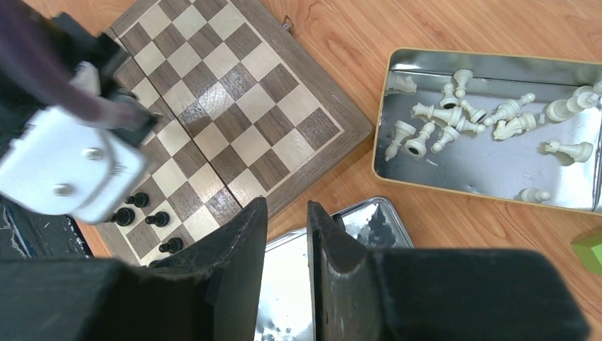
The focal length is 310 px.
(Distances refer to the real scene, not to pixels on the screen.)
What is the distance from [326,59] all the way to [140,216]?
253mm

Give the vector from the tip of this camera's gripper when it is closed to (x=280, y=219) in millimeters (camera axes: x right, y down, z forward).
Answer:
(-12, 33, 161)

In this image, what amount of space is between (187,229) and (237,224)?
21.5cm

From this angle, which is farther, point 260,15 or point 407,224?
point 260,15

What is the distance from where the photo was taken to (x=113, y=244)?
12.45 inches

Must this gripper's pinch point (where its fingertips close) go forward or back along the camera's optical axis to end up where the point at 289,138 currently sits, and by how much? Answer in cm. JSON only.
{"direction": "forward", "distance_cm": 14.1}

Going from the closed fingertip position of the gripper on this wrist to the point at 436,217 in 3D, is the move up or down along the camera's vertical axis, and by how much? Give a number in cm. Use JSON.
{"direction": "down", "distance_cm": 2.7}

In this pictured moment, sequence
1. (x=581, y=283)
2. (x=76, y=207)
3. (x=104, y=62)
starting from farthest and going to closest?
(x=581, y=283) → (x=104, y=62) → (x=76, y=207)

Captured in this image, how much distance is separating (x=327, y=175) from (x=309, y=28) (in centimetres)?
15.9

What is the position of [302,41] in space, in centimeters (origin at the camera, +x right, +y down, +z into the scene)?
(0.4, -13.6, 32.6)

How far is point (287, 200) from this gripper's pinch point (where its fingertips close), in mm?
136

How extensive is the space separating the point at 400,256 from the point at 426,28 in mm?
328

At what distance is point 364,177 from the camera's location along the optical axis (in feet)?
0.98

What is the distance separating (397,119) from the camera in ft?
0.96

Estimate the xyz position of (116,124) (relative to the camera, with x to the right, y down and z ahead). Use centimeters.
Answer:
(-7.8, -1.9, 12.9)

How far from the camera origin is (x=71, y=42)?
0.571ft

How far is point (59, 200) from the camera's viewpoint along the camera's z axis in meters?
0.13

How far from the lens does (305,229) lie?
0.30 m

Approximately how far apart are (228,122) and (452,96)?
213mm

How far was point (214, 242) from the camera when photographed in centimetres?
9.1

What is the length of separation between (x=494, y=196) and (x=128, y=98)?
298 millimetres

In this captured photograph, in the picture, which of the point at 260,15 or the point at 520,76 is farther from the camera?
the point at 260,15

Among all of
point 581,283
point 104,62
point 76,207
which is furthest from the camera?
point 581,283

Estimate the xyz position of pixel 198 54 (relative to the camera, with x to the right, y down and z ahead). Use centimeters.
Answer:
(-10.5, -12.1, 32.0)

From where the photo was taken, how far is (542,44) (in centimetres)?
28.0

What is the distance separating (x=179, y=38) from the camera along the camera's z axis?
1.074ft

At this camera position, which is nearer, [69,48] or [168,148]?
[69,48]
